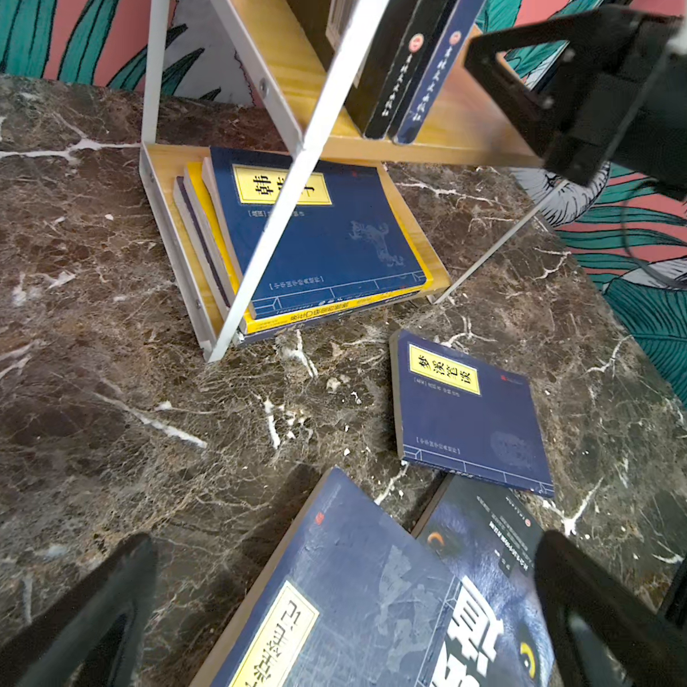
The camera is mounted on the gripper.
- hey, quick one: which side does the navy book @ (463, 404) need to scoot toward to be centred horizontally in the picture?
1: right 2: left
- 2: left
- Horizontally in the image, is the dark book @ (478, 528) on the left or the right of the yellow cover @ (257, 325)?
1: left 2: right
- 2: right
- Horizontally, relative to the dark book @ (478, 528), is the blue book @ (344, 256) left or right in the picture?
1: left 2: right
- 1: left
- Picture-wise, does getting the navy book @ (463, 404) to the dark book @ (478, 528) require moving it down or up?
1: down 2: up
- 1: down
